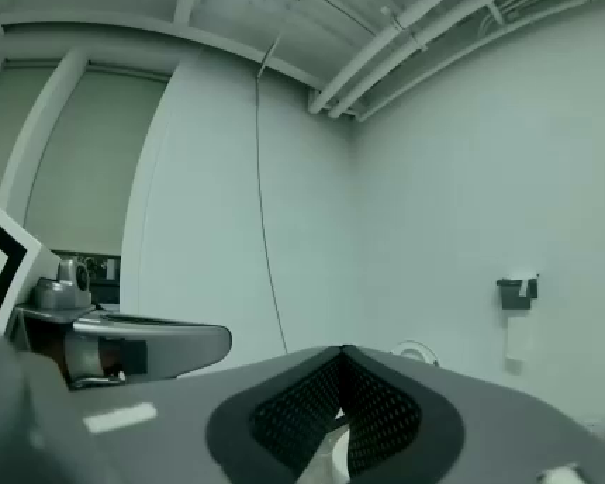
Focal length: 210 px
Depth check: is the surface at <311, 310> in front of the surface at <510, 339> from the camera's point of view?
=> Nope
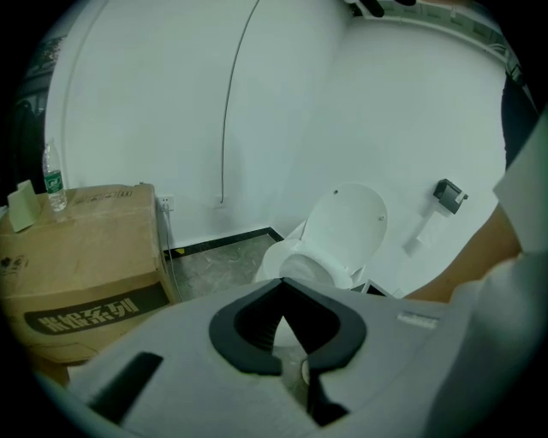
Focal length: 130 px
Depth check: is the surface at <343, 160> in front of the surface at <300, 234> from the camera's point of view?
=> Nope
